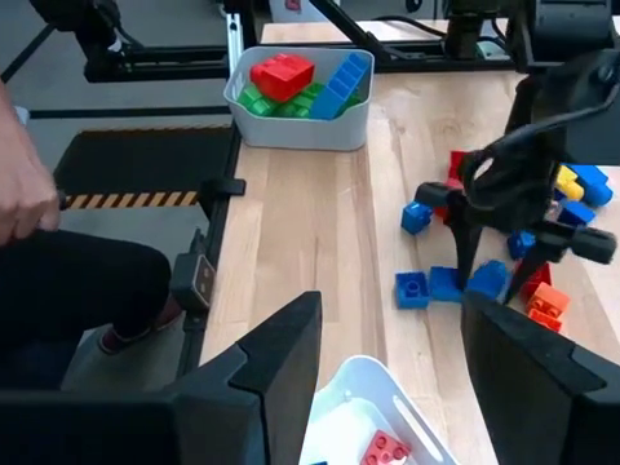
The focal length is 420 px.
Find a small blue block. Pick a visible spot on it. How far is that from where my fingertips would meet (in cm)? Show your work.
Where the fingertips would meet: pixel (392, 306), depth ≈ 10.9 cm
Small blue block: pixel (578, 215), depth ≈ 48.2 cm
Forward = object depth - fingertip depth = 48.2 - 10.9 = 37.3 cm
Right of the fingertips ≈ 25.1 cm
Down from the fingertips ≈ -4.1 cm
Straight-line distance = √(forward² + right² + down²) = √(37.3² + 25.1² + (-4.1)²) = 45.1 cm
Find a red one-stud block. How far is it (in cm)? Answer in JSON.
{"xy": [282, 72], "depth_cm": 56.7}
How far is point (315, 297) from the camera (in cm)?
10.1
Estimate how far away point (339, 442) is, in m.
0.364
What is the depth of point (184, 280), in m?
0.411
